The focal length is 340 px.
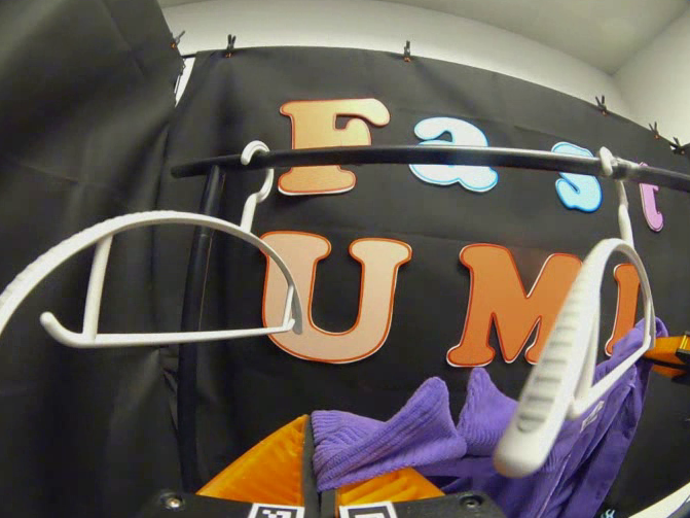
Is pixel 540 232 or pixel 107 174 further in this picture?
pixel 540 232

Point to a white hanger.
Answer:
(572, 349)

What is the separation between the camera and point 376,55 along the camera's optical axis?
33.30 inches

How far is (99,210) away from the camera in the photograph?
48.4cm

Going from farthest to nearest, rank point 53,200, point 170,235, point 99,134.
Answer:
point 170,235, point 99,134, point 53,200

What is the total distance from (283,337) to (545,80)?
4.211 feet

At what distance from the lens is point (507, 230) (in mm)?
690

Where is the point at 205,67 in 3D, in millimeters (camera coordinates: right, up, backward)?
(-445, 715, -833)

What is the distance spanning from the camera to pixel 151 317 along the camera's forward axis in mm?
594

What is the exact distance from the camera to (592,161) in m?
0.194

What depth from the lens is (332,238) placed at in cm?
69.2

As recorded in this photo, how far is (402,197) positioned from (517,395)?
59.6cm

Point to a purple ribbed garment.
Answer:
[460, 442]

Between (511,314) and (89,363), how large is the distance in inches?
34.14

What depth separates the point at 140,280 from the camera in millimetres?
576

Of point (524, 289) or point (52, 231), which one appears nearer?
point (52, 231)

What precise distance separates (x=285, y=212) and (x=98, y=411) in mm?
625

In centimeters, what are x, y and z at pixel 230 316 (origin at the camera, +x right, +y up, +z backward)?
(-26.1, -15.1, -71.2)

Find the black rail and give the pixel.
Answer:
(489, 159)

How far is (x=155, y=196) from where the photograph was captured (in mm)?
664
